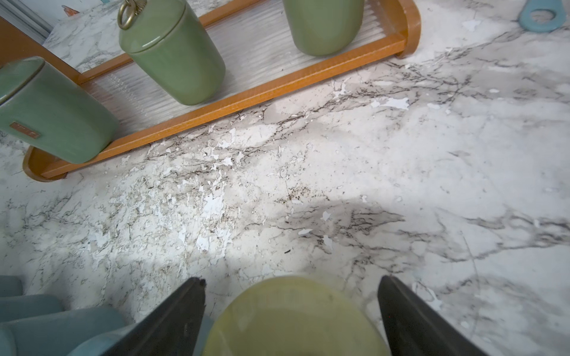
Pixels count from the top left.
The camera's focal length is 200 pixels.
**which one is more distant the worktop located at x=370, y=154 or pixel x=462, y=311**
worktop located at x=370, y=154

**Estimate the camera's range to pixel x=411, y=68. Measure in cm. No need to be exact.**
20

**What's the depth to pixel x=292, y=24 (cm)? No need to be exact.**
19

